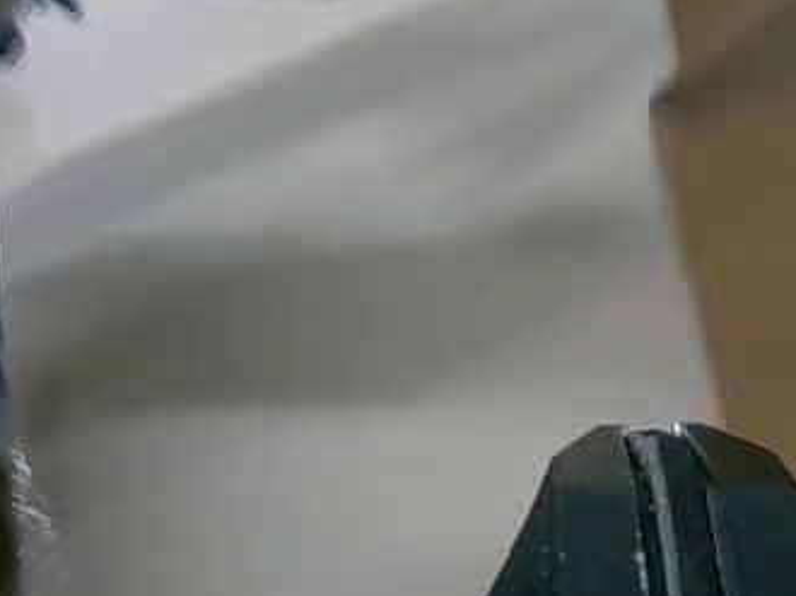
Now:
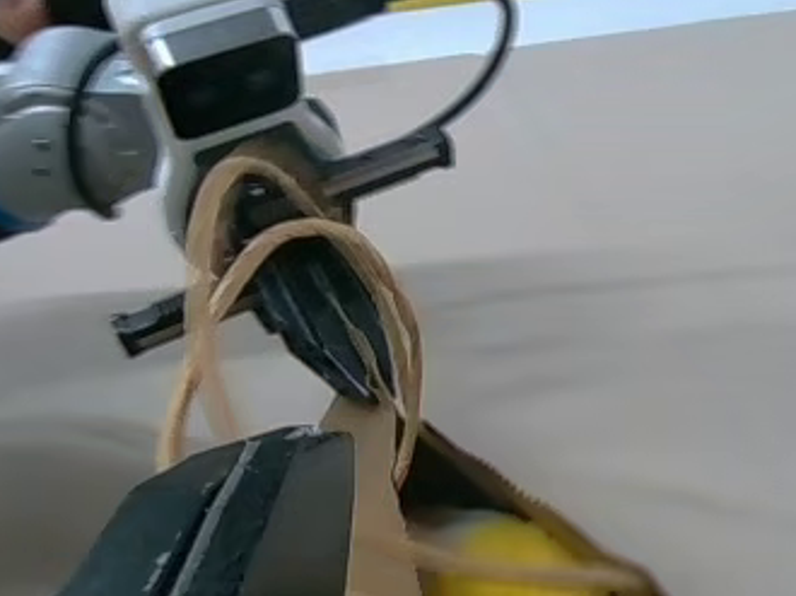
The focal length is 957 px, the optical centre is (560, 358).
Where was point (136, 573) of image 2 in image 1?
on the gripper
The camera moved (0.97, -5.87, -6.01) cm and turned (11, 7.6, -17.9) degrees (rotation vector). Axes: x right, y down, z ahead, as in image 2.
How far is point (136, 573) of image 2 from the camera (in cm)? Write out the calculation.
Same point in image 1: it moves with the camera, so can't triangulate
Estimated depth ≈ 6.6 cm
